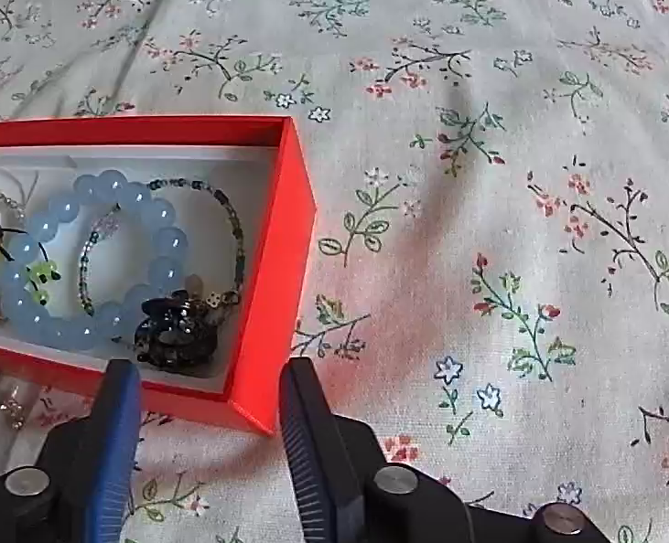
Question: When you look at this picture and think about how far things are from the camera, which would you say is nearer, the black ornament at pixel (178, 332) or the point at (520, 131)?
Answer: The black ornament at pixel (178, 332).

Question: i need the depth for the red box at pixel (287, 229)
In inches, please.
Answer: 7.0 in.

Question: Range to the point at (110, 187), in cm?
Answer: 18.3 cm.

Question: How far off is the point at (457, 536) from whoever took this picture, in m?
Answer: 0.069 m.

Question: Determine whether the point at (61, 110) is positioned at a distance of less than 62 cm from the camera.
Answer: Yes.

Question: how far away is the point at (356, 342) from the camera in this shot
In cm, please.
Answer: 20.3 cm.

